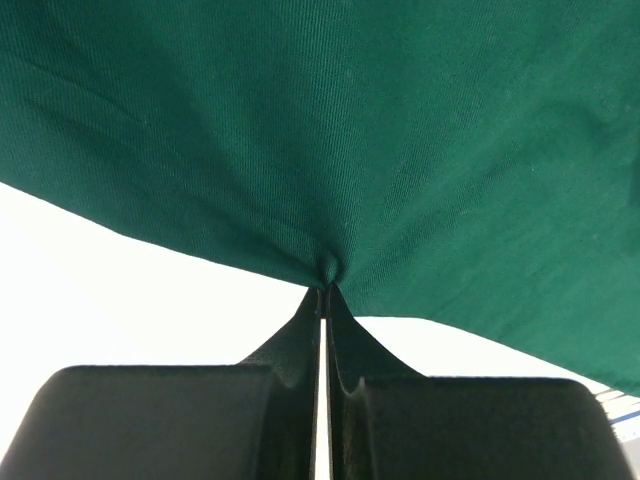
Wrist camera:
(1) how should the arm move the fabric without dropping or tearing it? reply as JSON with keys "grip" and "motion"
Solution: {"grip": "keep a firm pinch on the edge", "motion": "lift slowly and avoid sharp tugs"}
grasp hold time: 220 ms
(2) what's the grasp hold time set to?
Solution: The grasp hold time is 220 ms.
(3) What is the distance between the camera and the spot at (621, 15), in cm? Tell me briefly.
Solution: It's roughly 12.6 centimetres from the lens.
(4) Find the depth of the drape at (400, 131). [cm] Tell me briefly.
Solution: Estimated at 13.7 centimetres.
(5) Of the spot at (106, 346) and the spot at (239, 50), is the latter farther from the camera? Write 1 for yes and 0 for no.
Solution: 0
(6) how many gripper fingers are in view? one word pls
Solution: Two
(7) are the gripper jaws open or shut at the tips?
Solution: shut at the tips
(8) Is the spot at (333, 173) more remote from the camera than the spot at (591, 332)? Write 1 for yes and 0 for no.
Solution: 0
